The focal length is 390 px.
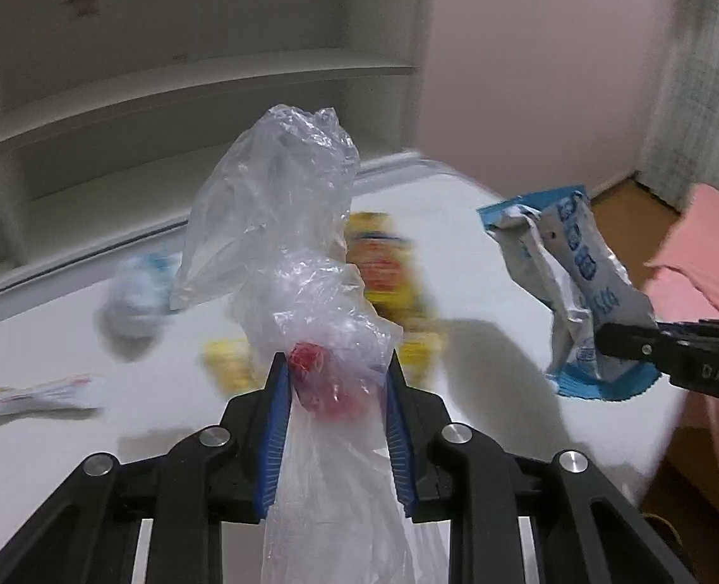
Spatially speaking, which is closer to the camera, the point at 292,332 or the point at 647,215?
the point at 292,332

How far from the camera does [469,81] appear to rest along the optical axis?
77.7 centimetres

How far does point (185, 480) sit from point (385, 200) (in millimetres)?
373

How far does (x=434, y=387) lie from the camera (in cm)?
24.3

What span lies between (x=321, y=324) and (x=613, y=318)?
0.166 meters

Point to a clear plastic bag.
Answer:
(284, 210)

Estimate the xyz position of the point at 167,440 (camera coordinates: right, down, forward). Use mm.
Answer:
(-108, 87, 192)

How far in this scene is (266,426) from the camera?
0.084m

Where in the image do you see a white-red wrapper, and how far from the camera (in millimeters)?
(42,396), 186 millimeters

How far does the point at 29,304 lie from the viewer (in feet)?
0.789

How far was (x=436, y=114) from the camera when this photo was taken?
772 mm

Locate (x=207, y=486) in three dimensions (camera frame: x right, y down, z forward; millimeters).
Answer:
(-28, 38, 64)

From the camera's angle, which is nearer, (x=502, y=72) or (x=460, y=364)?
(x=460, y=364)

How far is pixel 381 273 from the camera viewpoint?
0.811 feet

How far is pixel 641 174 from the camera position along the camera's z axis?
231.8 centimetres

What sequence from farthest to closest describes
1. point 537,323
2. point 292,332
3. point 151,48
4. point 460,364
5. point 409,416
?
point 151,48 > point 537,323 > point 460,364 > point 292,332 > point 409,416

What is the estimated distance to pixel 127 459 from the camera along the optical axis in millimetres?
177

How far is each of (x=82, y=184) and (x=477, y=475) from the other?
19.94 inches

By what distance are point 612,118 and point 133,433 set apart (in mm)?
2130
